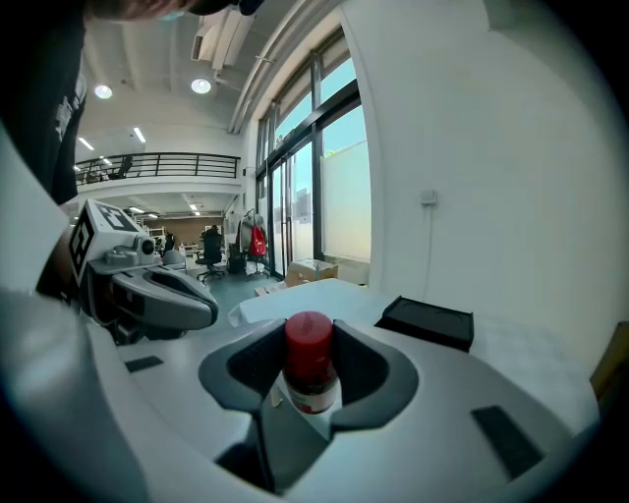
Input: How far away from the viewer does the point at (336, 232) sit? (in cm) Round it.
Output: I'd say 173 centimetres.
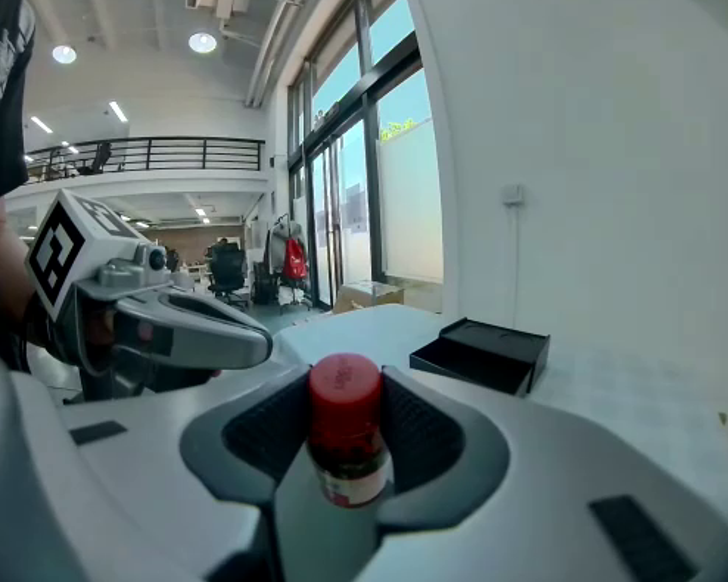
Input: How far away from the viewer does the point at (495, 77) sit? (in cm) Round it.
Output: I'd say 64 centimetres.
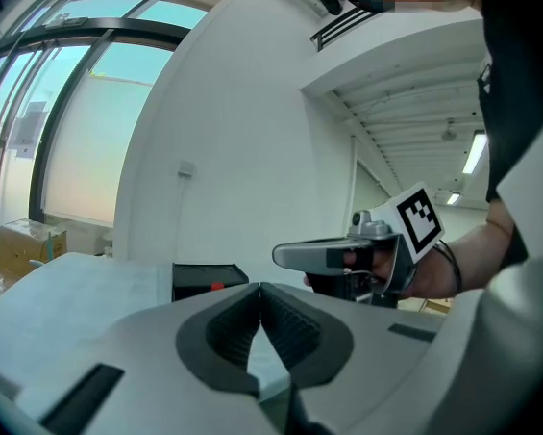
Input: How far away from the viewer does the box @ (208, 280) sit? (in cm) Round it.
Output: I'd say 41 centimetres.
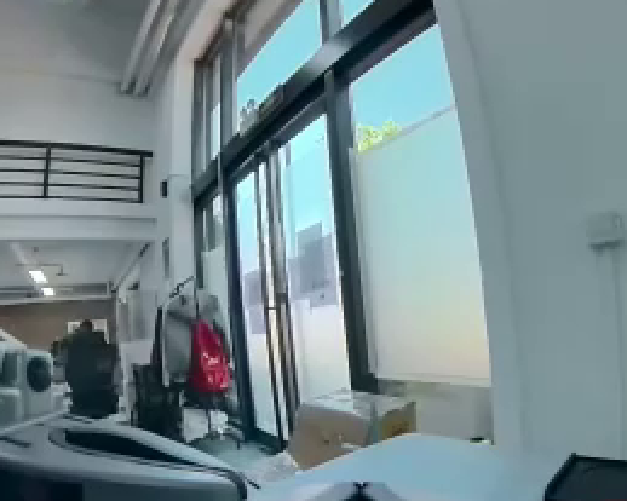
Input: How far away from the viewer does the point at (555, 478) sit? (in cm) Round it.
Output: I'd say 36 centimetres.
